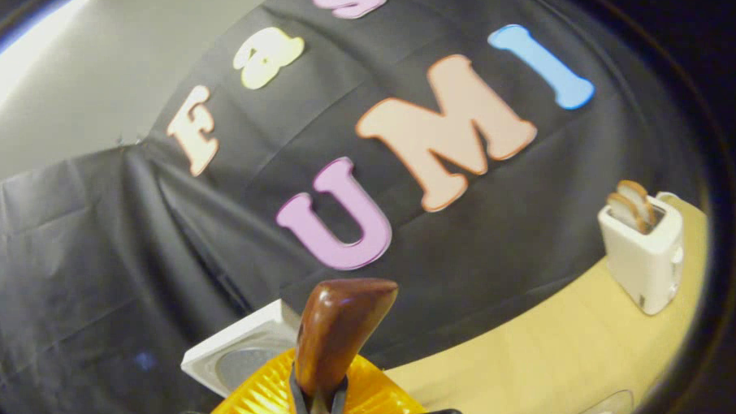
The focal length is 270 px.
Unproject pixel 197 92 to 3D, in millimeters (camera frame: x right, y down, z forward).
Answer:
(-568, -505, 704)

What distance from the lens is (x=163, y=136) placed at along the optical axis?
78.2cm

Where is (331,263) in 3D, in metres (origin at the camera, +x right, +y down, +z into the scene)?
(-0.094, 0.170, 0.670)

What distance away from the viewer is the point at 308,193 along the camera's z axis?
2.204 feet

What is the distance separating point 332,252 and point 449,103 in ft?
1.700

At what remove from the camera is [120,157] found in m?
0.774

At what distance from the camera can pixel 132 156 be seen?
0.820 meters

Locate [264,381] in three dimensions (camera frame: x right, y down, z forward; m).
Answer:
(-0.039, 0.080, 0.076)

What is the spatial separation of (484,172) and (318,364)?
580mm

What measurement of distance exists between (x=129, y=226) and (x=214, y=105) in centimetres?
58.5

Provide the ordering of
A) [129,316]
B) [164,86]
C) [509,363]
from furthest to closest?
[164,86], [129,316], [509,363]

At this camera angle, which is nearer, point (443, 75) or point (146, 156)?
point (443, 75)

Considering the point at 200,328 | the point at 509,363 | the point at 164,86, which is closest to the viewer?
the point at 509,363

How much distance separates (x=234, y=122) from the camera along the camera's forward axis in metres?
0.694

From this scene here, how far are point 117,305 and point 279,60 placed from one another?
3.106 feet

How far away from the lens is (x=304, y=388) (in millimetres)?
77

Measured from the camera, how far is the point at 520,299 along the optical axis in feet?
1.774

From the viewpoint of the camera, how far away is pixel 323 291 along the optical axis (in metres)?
0.075

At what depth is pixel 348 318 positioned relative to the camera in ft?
0.239

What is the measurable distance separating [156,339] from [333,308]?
2.645 ft

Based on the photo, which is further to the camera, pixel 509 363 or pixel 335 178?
pixel 335 178

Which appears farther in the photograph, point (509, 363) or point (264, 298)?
point (264, 298)

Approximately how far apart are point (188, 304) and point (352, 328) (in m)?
0.865
